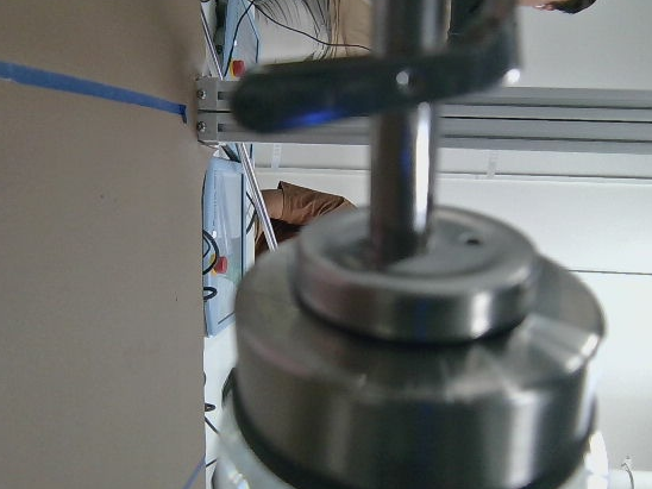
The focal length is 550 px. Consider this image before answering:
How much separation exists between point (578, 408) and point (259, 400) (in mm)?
101

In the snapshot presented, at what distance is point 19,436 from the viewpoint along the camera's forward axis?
0.315 meters

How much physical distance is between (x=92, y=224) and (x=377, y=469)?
1.010 feet

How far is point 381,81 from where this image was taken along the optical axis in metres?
0.137

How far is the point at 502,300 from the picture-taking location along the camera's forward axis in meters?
0.160

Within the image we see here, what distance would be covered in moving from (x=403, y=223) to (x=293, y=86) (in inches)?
2.14

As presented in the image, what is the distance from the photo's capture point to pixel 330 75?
13.3 centimetres

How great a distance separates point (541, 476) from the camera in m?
0.162

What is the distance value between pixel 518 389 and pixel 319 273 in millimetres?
64

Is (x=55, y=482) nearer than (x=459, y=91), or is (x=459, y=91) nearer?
(x=459, y=91)

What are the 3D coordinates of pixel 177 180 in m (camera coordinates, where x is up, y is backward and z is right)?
(0.063, -0.541, -0.145)

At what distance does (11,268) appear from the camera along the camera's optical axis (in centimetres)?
30.4

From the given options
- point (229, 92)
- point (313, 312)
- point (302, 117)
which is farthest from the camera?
point (229, 92)

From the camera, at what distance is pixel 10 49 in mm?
296

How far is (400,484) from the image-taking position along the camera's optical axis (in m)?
0.146

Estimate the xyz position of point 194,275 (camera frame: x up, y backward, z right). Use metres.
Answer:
(-0.034, -0.599, -0.143)

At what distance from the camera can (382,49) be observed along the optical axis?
0.145m

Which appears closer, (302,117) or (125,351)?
(302,117)

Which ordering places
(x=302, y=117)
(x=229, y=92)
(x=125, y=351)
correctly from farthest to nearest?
(x=229, y=92), (x=125, y=351), (x=302, y=117)

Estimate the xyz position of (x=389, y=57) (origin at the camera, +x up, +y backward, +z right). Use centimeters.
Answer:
(4.7, -13.9, 1.6)

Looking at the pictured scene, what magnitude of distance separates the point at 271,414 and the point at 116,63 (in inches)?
13.45

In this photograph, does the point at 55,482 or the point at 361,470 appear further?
the point at 55,482

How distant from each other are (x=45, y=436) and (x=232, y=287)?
690 mm
